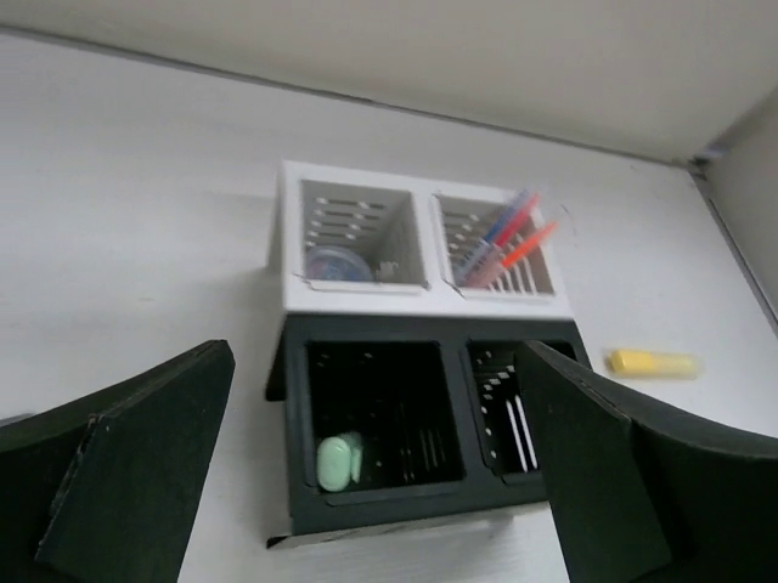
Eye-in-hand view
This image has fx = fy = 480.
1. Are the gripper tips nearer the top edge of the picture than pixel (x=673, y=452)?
yes
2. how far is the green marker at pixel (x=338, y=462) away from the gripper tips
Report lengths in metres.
0.089 metres
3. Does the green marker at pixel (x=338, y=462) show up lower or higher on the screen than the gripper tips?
lower
